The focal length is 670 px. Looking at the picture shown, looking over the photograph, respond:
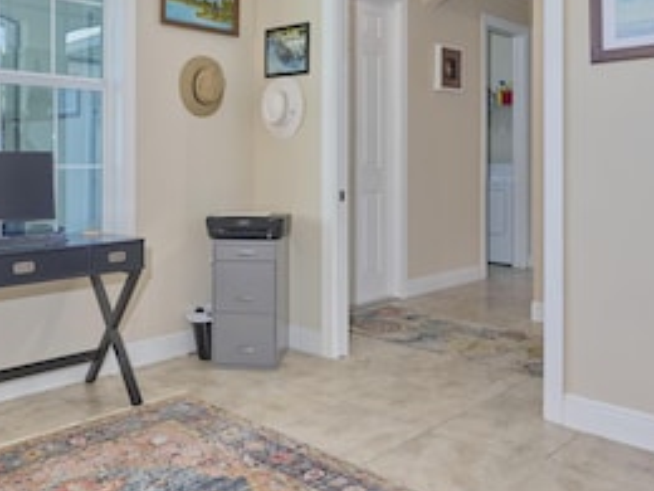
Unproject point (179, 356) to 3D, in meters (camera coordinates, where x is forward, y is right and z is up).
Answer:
(3.85, -0.85, -0.61)

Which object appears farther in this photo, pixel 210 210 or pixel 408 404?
pixel 210 210

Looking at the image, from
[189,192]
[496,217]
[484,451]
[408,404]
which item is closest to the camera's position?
[484,451]

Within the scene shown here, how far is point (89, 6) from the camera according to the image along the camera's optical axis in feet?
10.9

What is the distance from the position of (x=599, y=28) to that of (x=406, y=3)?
8.98 ft

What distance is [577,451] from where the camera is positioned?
2.73m

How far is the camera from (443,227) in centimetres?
589

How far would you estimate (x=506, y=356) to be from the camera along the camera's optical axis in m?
3.97

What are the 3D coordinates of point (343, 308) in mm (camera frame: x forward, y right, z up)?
(3919, 79, -338)

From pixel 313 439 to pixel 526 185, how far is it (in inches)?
193

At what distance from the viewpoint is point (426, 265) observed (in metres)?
5.73

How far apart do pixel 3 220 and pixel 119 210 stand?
74 cm

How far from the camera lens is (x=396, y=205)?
5.42 meters

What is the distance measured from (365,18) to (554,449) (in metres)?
3.43

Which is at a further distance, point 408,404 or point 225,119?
point 225,119

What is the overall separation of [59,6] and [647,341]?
10.1ft

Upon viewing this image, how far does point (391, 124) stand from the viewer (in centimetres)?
532

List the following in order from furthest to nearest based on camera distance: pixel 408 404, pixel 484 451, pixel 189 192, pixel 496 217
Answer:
1. pixel 496 217
2. pixel 189 192
3. pixel 408 404
4. pixel 484 451

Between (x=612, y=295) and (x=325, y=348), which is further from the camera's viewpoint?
(x=325, y=348)

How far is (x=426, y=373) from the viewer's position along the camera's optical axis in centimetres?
365

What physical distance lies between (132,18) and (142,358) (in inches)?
72.4

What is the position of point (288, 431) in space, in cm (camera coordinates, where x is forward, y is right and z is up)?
(284, -17, -75)

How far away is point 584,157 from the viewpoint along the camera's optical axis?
2.80 meters
